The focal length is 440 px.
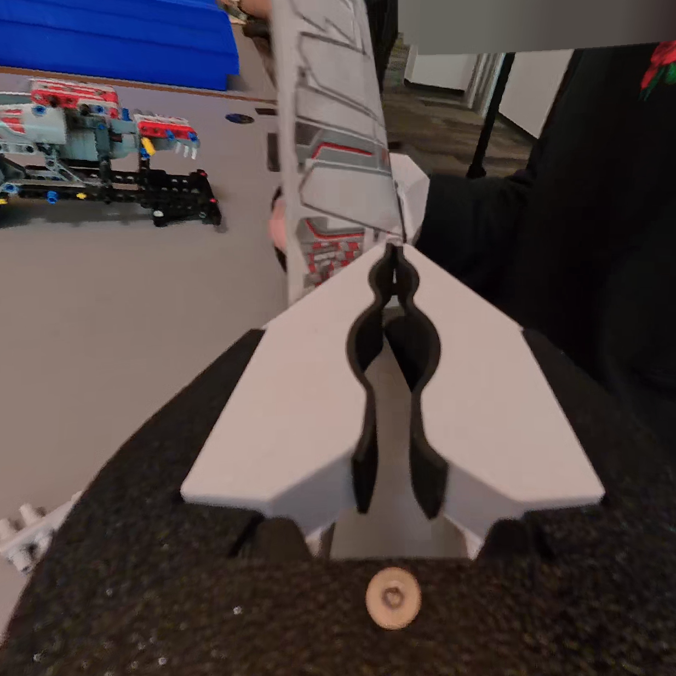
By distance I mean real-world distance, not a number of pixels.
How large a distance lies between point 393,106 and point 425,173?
3.551 m

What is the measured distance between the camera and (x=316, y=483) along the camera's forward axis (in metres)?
0.070

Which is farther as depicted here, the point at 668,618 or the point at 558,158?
the point at 558,158

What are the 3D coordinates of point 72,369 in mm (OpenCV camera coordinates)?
(-139, 14, 261)

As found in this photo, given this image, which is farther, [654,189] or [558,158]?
[558,158]

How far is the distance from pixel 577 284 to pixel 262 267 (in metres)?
0.226

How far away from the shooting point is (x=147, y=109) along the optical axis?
543 millimetres

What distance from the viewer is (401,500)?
22.6cm

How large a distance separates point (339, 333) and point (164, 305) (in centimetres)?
23.7

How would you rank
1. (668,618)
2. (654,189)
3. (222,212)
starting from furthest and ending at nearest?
(222,212)
(654,189)
(668,618)

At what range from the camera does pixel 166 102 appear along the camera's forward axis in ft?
1.856

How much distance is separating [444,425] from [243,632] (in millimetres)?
40

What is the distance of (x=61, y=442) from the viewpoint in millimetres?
231

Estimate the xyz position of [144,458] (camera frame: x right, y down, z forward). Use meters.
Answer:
(-0.030, 0.018, 0.077)

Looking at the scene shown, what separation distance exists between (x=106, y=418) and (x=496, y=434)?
0.220 m

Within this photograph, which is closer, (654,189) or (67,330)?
(654,189)

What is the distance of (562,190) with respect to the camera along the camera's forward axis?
0.860 feet

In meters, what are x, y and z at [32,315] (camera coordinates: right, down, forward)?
(-0.176, -0.016, 0.285)

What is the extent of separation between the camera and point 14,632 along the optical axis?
0.198 feet

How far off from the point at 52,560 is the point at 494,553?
0.057 m

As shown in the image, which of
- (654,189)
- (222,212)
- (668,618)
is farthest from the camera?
(222,212)

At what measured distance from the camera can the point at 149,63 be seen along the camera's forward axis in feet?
1.941

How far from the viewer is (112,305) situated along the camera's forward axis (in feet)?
0.980
